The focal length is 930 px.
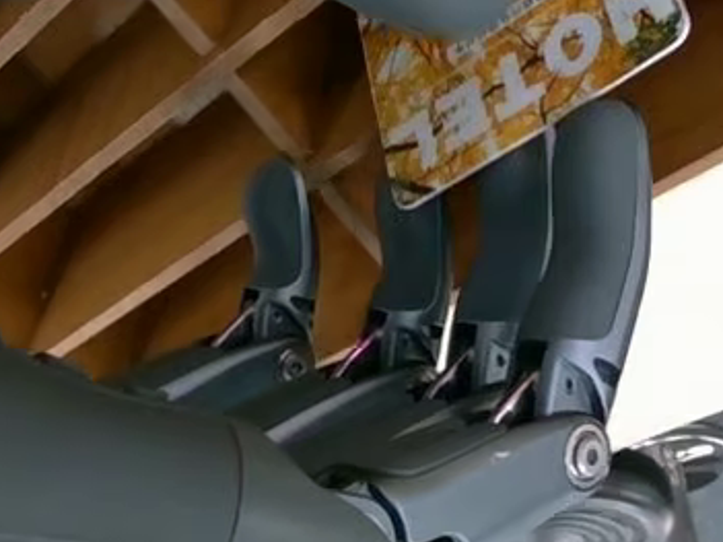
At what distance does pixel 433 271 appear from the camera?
0.17 m

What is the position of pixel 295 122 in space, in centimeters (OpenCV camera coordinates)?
(-1.2, -2.8, 17.8)

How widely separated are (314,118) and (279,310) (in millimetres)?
39

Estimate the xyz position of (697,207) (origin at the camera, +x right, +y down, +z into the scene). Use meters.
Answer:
(0.138, -0.026, 0.363)

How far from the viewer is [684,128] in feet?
0.50

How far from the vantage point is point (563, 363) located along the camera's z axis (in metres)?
0.13

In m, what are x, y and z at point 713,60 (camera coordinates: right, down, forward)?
(0.062, -0.037, 0.155)

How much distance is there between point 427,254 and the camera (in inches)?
6.51

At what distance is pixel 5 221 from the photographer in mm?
215

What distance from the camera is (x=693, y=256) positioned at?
0.39 metres

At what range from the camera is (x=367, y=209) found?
0.18m

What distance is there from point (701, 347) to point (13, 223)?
1.120 ft

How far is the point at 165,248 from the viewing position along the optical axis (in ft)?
0.69

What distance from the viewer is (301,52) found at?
0.19 metres
